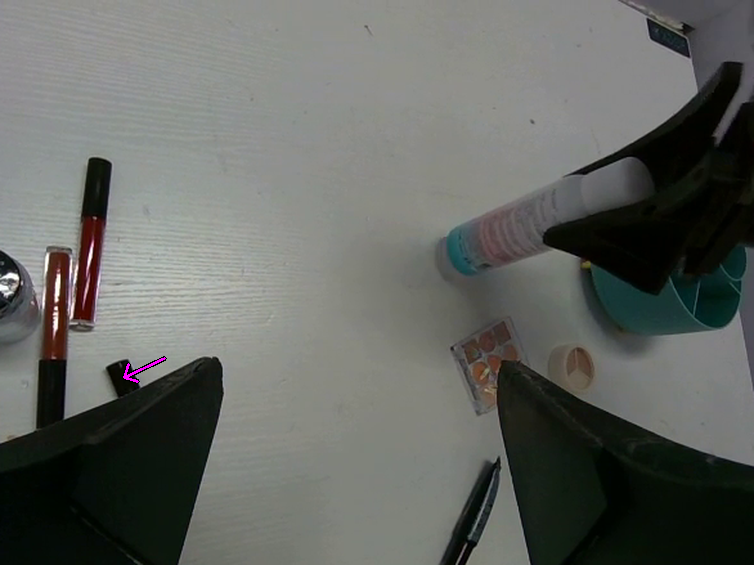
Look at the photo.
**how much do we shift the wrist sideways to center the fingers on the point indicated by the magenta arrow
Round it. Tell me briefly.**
Probably 14 cm to the left.

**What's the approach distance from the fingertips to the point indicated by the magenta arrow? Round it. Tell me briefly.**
Approx. 8 cm.

